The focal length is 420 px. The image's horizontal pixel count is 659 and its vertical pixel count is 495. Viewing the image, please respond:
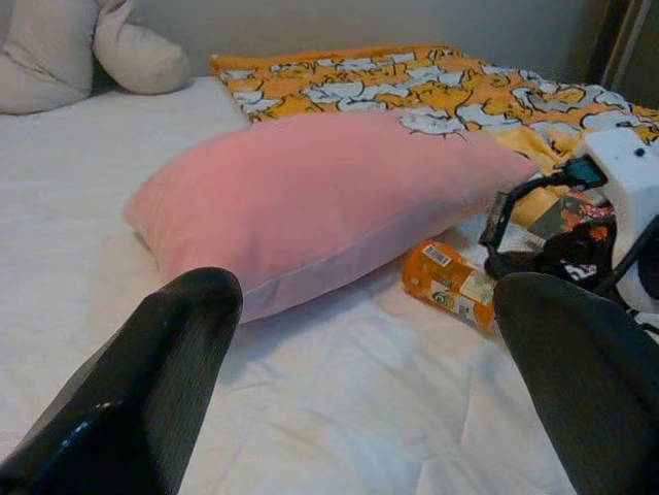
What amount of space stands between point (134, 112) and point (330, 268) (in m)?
0.749

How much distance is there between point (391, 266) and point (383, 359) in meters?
0.121

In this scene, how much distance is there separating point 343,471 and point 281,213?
0.627ft

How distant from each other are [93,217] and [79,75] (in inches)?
23.44

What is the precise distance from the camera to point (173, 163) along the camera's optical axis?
0.397 m

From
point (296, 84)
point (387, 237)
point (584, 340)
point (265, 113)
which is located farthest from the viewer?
point (296, 84)

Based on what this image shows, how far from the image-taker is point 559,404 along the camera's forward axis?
7.9 centimetres

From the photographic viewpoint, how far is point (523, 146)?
0.648 metres

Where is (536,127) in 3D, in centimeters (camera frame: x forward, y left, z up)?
(78.1, -37.6, 22.5)

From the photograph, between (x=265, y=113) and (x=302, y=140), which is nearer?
(x=302, y=140)

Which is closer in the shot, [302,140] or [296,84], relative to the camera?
[302,140]

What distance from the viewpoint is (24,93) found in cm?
88.8

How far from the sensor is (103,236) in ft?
1.654

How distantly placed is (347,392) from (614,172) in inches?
9.22

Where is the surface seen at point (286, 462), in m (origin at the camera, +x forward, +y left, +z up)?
(0.286, 0.032, -0.145)

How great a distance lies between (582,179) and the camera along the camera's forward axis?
9.97 inches

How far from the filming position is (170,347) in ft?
0.216

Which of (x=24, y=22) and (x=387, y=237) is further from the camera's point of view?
(x=24, y=22)

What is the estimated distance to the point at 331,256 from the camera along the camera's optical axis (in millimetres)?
346

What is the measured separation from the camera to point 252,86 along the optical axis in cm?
100.6

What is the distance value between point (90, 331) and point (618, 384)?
0.413 m

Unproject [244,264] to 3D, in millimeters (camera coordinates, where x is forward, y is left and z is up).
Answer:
(309, 66, -12)

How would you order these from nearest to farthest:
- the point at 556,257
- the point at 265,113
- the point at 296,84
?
1. the point at 556,257
2. the point at 265,113
3. the point at 296,84
